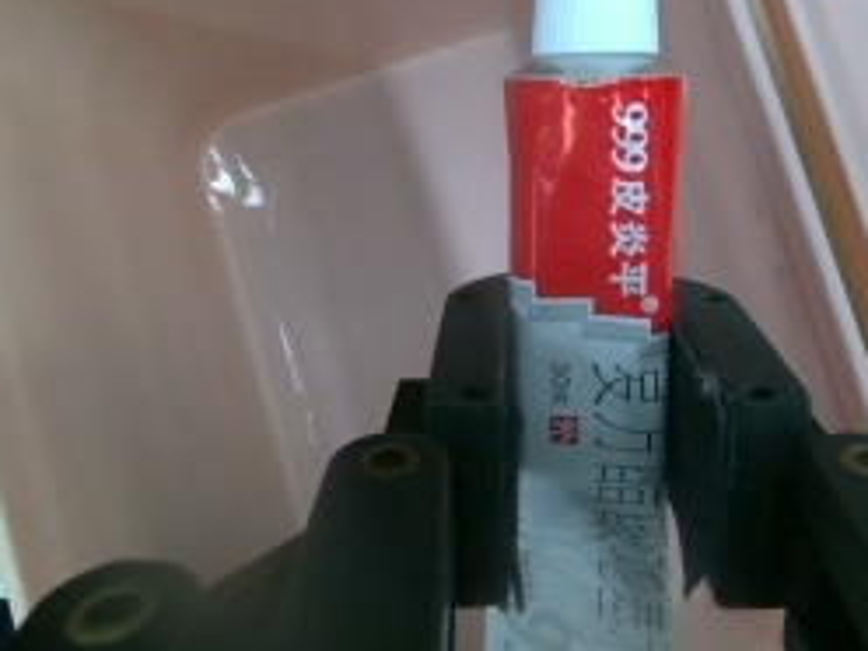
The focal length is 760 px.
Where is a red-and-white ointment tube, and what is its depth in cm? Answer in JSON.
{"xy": [582, 638], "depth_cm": 9.4}
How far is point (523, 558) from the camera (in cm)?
9.3
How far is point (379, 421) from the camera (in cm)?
26.2
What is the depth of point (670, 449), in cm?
9.2
